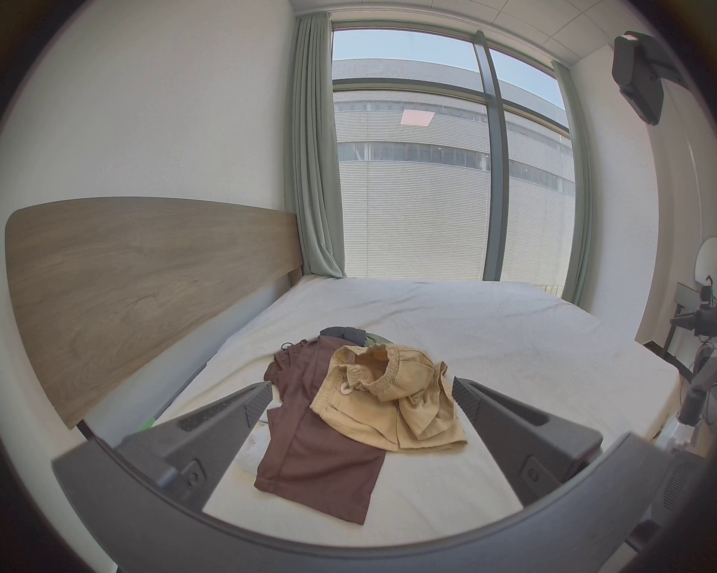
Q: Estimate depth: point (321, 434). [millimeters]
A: 283
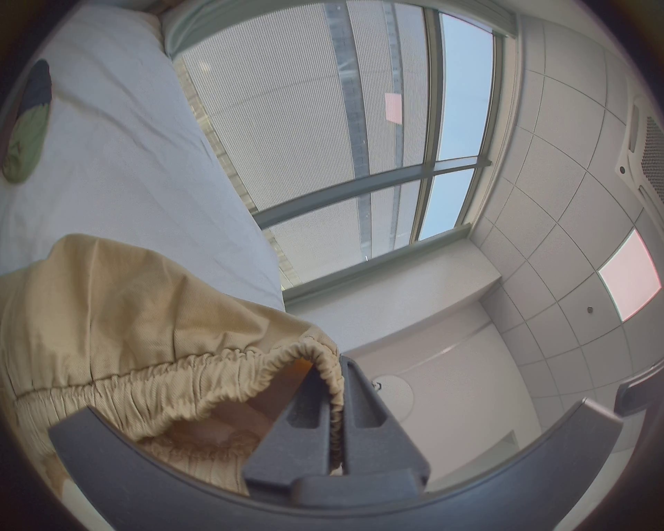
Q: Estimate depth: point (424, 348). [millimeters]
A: 2224
